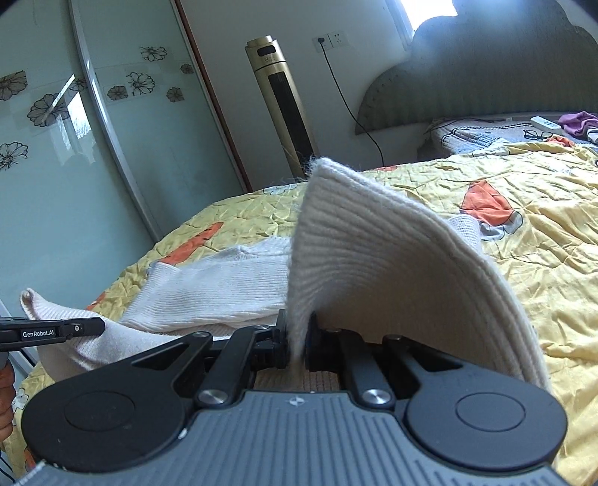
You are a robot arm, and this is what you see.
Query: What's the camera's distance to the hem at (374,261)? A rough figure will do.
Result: 0.10 m
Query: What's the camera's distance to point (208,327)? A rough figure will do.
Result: 0.30 m
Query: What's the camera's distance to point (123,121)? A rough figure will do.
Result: 0.90 m
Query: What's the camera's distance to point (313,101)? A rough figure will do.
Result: 1.32 m
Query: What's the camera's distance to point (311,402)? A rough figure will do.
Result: 0.06 m
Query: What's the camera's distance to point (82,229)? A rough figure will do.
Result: 0.76 m
